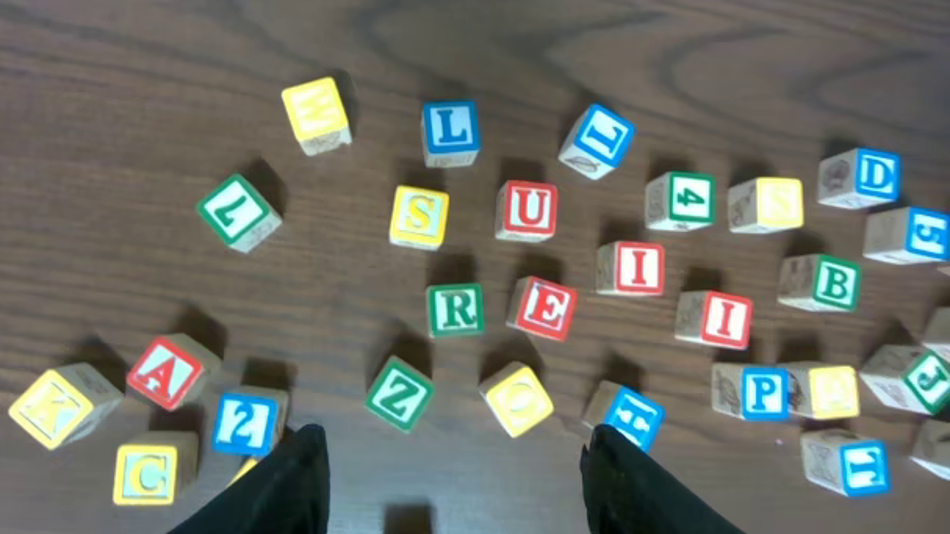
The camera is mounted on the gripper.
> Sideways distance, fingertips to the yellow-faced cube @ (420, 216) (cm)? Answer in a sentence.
Lining my fingers up with the yellow-faced cube @ (420, 216) takes a sideways move of 1.8 centimeters left.
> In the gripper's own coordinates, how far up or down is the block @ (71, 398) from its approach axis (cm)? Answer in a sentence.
In the gripper's own frame, the vertical correction needed to align with the block @ (71, 398) is 9.9 centimeters down.
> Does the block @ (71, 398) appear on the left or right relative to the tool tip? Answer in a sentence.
The block @ (71, 398) is positioned to the gripper's left.
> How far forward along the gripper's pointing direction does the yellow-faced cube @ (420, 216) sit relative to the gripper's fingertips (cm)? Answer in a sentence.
Along the tool axis, the yellow-faced cube @ (420, 216) sits beyond the tool tip by 20.0 centimeters.
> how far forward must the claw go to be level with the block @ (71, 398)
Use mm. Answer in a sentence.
Along where the gripper points, the separation between its tips and the block @ (71, 398) is 133 millimeters.
